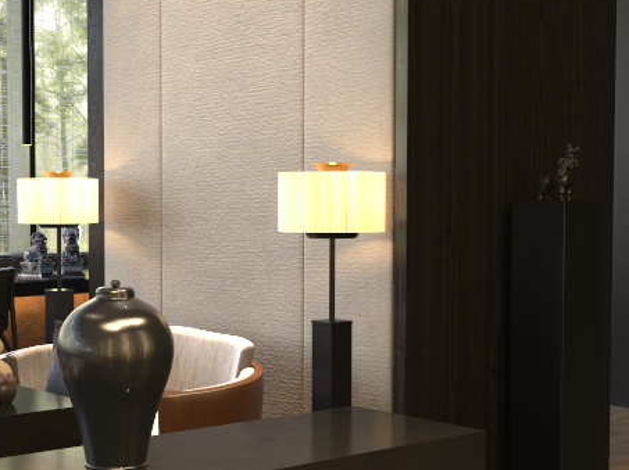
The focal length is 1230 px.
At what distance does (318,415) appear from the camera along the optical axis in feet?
13.1

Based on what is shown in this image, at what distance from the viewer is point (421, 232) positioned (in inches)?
176

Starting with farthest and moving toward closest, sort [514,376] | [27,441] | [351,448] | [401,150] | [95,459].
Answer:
[514,376] → [401,150] → [27,441] → [351,448] → [95,459]

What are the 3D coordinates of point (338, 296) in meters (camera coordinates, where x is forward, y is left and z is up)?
(4.72, -0.09, -0.23)

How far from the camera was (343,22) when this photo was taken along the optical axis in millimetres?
4669

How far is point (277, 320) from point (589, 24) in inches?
69.2

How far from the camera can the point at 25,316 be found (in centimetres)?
799

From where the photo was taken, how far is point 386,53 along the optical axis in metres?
4.51

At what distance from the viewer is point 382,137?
4531 mm

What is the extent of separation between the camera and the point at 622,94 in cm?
729

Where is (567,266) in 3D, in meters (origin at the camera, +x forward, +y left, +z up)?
(4.58, -0.92, -0.12)

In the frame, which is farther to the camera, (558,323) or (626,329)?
(626,329)

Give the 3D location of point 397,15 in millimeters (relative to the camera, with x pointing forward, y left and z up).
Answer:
(4465, -296, 787)

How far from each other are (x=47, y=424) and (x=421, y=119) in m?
1.70

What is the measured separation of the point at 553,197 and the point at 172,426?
1.82 meters

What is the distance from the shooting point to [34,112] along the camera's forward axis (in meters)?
9.34

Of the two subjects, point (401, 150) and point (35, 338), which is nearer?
point (401, 150)

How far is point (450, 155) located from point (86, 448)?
1.96 m

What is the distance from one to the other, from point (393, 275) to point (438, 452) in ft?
3.33

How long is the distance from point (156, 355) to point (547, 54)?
2.46 m

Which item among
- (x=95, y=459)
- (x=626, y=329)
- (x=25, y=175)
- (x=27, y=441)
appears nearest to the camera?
(x=95, y=459)

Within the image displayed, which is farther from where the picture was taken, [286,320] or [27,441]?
[286,320]

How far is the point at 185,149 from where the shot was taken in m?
5.41
